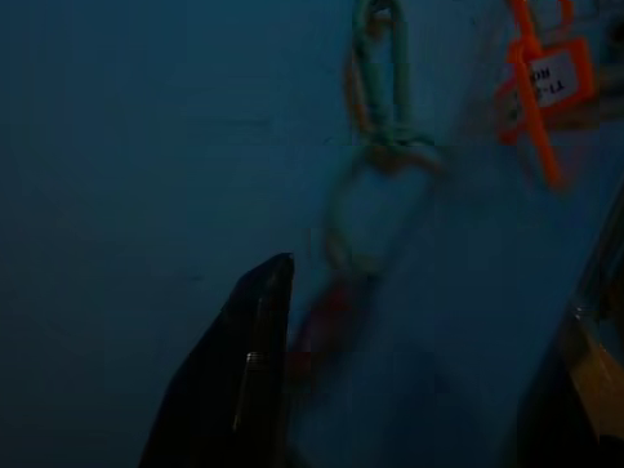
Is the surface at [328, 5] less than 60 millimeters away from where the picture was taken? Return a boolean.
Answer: False
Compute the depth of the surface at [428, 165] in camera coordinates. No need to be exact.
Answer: 141 millimeters.
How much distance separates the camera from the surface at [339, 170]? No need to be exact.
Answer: 140 millimeters.
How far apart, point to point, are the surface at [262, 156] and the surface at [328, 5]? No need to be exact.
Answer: 44 millimeters.
